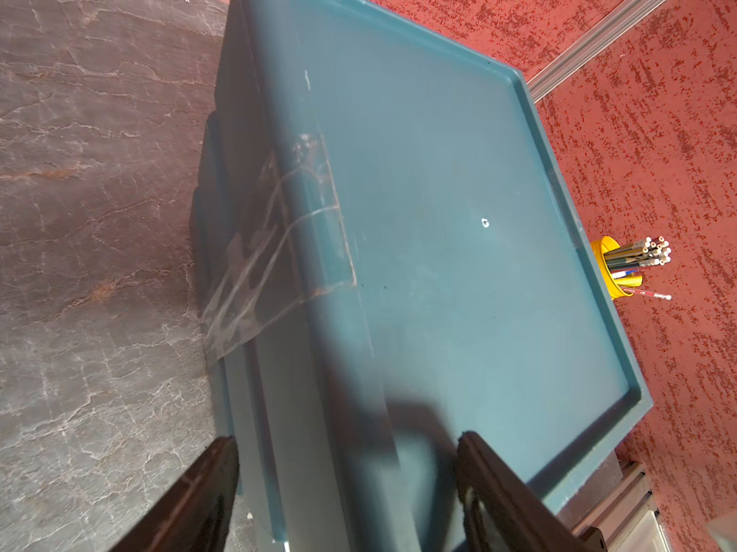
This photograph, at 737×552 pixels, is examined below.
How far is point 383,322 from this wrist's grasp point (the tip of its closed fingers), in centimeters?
3.8

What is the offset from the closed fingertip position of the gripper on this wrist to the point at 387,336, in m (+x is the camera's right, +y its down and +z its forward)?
(0.013, -0.032, 0.002)

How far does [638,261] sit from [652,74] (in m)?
0.363

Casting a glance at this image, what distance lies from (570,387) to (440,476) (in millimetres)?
91

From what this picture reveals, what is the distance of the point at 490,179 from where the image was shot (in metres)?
0.164

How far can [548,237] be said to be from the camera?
0.591 feet

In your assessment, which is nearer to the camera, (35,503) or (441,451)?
(441,451)

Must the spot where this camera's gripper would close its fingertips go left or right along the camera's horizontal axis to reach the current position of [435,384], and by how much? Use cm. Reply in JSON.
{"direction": "right", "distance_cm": 2.9}

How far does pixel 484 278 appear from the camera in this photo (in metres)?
0.136

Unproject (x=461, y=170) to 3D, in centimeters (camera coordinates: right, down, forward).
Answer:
(4.3, -4.7, 15.1)

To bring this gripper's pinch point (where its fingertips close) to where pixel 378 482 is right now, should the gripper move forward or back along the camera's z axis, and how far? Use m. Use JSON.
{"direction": "back", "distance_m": 0.017}

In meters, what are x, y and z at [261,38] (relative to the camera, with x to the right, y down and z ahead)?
(-0.037, -0.077, 0.103)

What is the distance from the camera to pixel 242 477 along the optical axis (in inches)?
6.88

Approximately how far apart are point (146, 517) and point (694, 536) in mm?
858

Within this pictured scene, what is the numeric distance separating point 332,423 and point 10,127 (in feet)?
1.134

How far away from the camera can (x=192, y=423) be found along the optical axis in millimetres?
241

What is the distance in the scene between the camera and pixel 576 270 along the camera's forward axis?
0.614ft

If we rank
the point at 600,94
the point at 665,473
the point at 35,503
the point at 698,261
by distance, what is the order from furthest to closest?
1. the point at 600,94
2. the point at 665,473
3. the point at 698,261
4. the point at 35,503

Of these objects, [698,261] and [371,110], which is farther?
[698,261]

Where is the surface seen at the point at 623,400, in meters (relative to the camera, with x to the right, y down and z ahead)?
(0.131, 0.060, 0.171)

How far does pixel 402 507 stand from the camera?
0.261 feet

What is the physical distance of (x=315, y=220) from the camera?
0.299ft

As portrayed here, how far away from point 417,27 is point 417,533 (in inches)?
7.61

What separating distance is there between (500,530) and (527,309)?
9.6 cm

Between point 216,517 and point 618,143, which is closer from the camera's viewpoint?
point 216,517

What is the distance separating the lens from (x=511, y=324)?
0.138m

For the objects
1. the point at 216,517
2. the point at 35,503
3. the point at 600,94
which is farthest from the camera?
the point at 600,94
